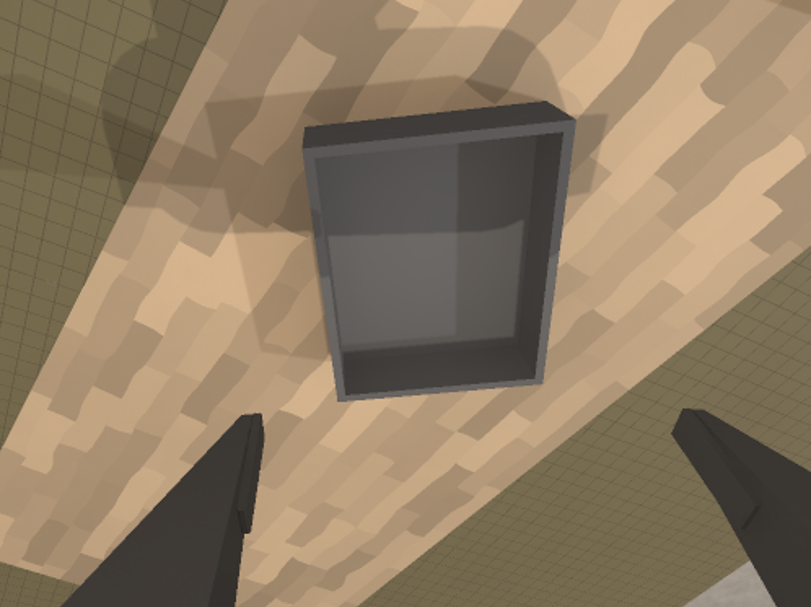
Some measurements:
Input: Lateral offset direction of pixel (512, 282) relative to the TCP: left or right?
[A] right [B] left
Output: [A] right
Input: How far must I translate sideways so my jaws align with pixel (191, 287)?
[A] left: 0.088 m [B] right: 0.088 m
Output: [A] left: 0.088 m
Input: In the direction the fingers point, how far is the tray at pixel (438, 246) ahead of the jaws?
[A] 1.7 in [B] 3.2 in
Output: [B] 3.2 in
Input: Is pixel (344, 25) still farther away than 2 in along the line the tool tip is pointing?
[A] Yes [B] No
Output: [A] Yes
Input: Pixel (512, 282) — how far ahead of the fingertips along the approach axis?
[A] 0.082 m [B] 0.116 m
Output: [A] 0.082 m
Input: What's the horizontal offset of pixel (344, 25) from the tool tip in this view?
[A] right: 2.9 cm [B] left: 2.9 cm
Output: [B] left: 2.9 cm
